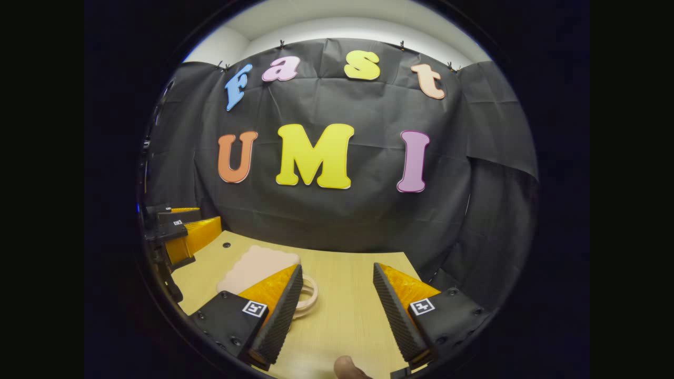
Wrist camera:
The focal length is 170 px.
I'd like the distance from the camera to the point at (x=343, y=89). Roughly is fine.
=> Roughly 632 millimeters
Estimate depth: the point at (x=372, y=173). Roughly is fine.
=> Roughly 730 millimeters
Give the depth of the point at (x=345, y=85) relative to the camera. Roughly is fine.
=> Roughly 622 millimeters
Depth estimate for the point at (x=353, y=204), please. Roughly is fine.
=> Roughly 764 millimeters
